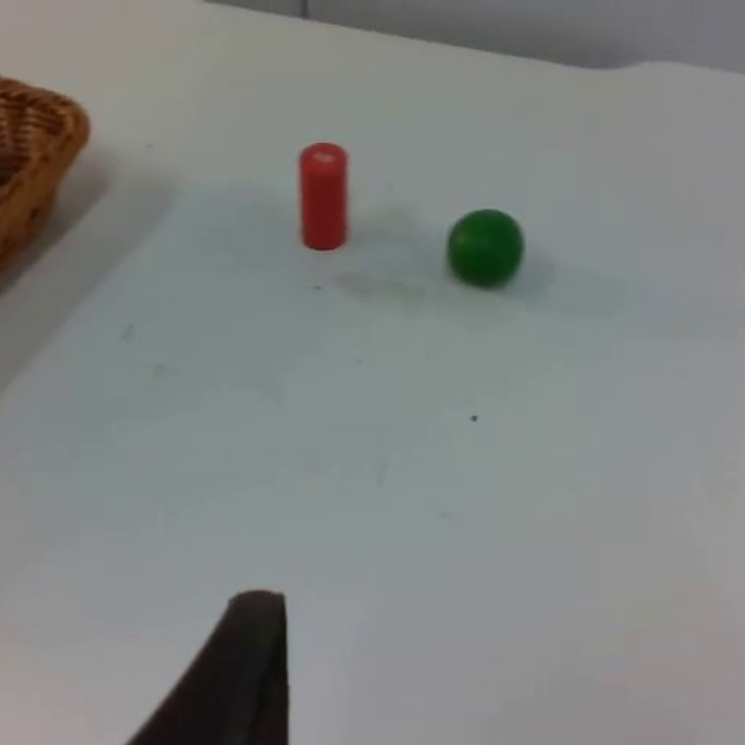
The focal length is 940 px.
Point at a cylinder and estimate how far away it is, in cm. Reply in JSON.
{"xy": [322, 162], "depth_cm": 54.1}
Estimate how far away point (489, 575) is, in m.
0.435
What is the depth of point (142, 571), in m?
0.439
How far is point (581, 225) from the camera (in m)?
0.594
